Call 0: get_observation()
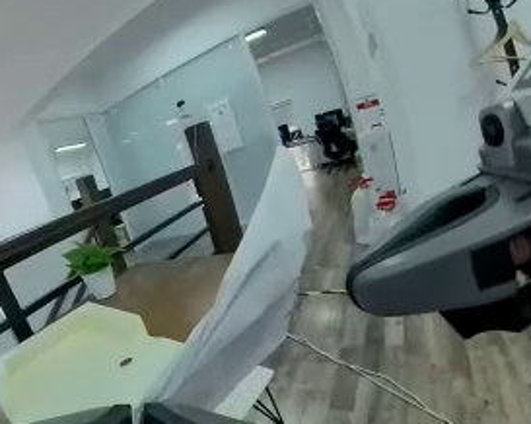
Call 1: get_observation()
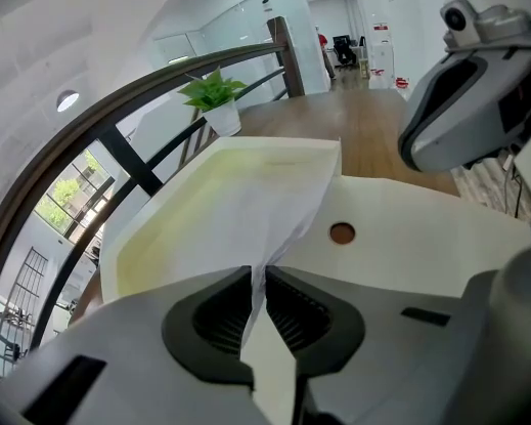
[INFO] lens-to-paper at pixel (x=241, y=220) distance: 0.21 metres.
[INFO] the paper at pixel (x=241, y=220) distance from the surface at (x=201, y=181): 0.12 metres.
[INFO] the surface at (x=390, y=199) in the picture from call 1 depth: 0.15 metres.
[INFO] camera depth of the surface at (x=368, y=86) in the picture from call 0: 2.99 metres.
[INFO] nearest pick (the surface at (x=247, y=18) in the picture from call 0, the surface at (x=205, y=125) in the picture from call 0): The surface at (x=205, y=125) in the picture from call 0.
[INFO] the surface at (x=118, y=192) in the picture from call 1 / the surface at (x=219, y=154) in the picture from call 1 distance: 0.35 metres.
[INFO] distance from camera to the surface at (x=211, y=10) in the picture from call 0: 3.29 metres.
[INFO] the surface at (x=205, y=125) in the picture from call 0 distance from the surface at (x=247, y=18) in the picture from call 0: 2.12 metres.
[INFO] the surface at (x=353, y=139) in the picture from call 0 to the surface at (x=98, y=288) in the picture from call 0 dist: 5.90 metres.
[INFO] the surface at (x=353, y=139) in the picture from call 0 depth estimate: 6.01 metres.
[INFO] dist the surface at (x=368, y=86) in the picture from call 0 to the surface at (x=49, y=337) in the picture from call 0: 3.26 metres.
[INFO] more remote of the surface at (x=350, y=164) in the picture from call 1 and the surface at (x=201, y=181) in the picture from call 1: The surface at (x=201, y=181) in the picture from call 1.
